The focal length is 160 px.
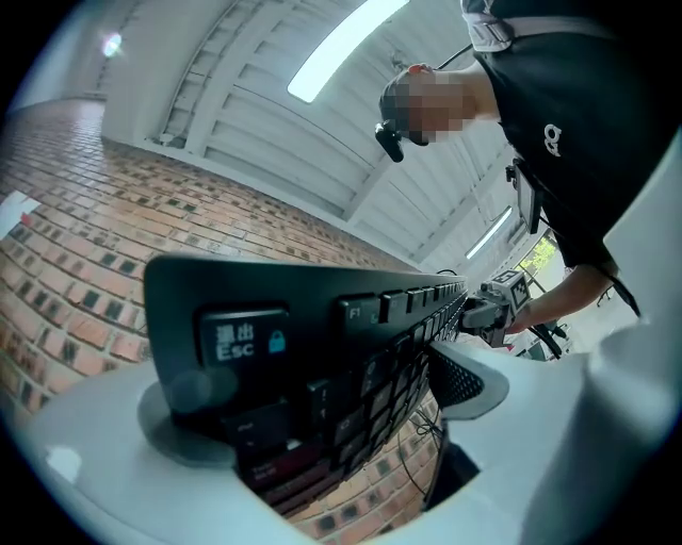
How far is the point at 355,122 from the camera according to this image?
3.816ft

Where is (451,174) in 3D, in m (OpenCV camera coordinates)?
(1.497, -1.303, 1.727)

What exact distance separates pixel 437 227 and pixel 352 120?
203.4 cm

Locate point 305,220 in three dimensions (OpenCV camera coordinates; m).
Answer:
(-0.237, -0.336, 1.050)

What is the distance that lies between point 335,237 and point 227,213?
701 millimetres

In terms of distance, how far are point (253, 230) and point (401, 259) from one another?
1722mm

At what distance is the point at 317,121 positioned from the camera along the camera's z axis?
42.99 inches

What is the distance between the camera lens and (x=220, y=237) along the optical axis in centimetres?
49.6

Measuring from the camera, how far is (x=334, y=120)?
3.664ft

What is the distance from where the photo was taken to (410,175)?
65.06 inches

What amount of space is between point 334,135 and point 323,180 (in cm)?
44.1

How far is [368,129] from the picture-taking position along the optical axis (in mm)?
1227

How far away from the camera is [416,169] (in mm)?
1618

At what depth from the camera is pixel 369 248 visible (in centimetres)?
142.8

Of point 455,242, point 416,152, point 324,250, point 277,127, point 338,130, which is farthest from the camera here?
point 455,242

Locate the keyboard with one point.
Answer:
(319, 318)

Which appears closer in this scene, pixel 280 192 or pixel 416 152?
pixel 280 192

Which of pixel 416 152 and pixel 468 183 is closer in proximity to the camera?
pixel 416 152
